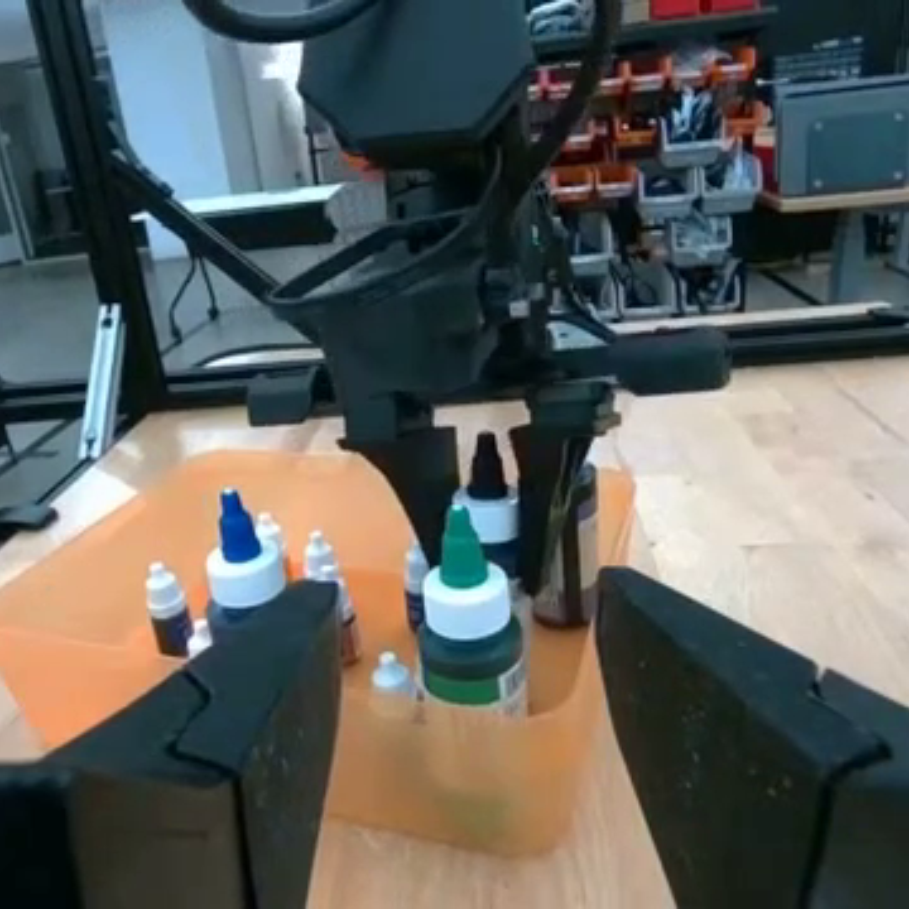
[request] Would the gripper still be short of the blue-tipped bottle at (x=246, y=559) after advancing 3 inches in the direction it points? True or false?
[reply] True.
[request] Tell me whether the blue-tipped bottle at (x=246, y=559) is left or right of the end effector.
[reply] Left.
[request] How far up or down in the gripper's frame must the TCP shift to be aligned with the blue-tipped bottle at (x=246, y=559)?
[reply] Down by 3.3 inches.
